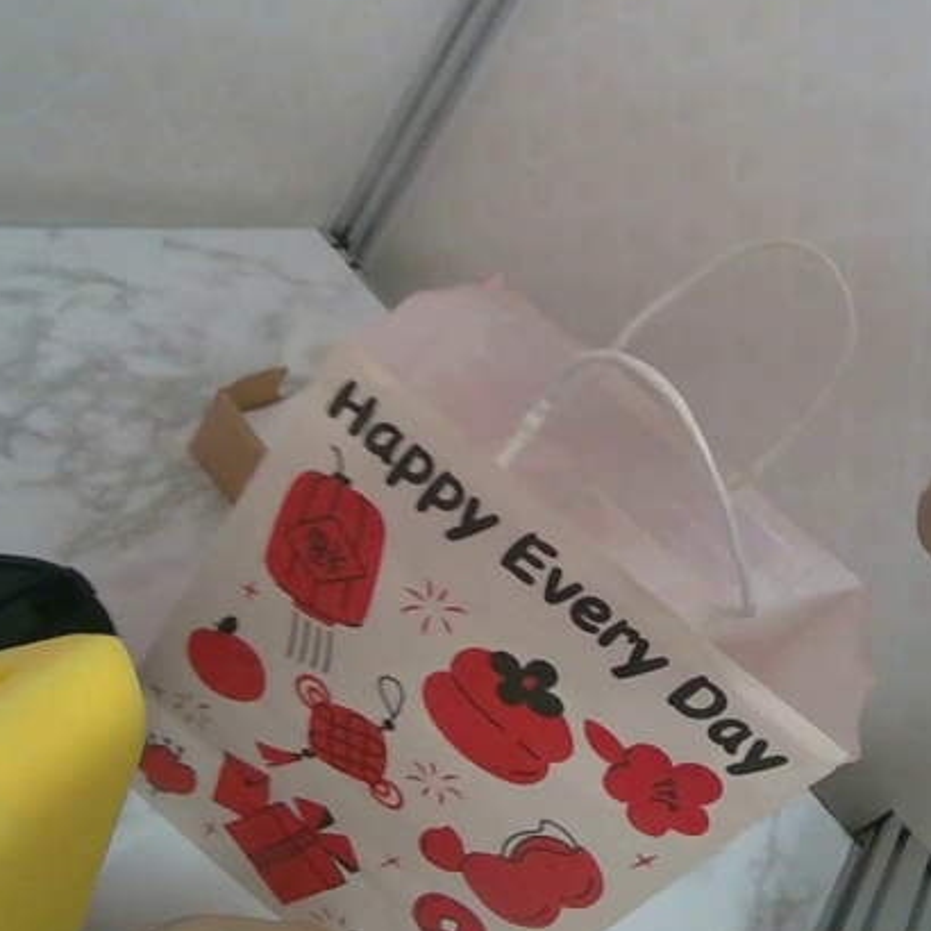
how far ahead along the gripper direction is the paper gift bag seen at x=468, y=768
15.0 cm or so.
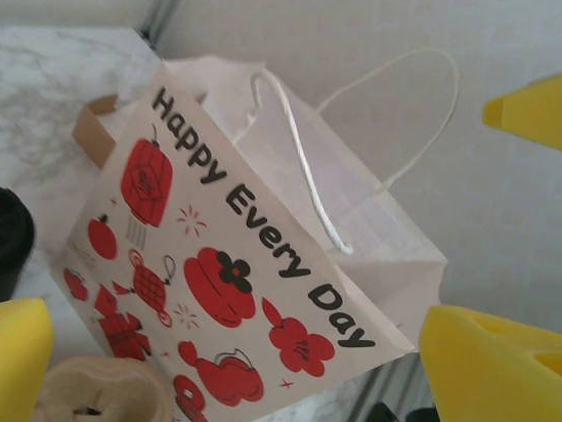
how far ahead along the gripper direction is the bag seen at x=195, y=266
14.1 cm or so.
